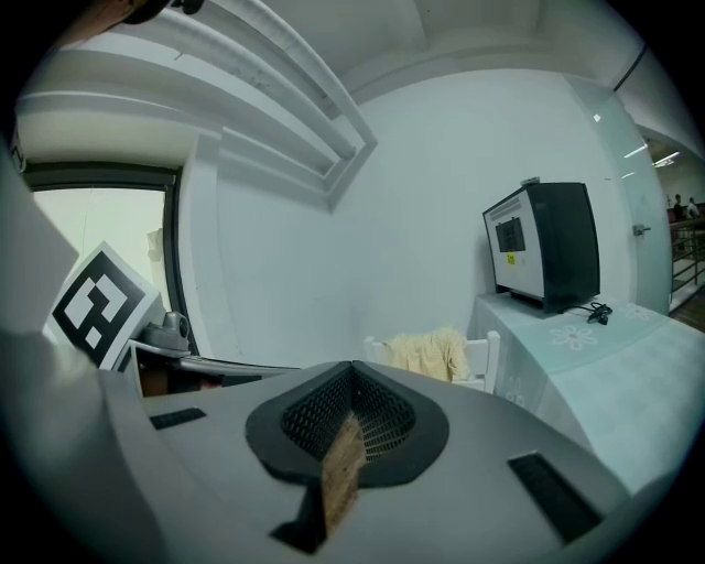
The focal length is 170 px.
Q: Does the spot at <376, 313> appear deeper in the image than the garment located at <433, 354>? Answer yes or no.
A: Yes.
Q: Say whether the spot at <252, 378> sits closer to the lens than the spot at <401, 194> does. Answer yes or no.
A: Yes.
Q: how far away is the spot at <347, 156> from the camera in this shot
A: Approx. 118.1 centimetres.
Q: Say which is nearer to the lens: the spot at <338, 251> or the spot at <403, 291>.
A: The spot at <403, 291>.
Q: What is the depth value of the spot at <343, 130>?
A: Approx. 119.3 centimetres.
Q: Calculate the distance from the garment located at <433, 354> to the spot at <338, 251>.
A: Approx. 109.5 centimetres.
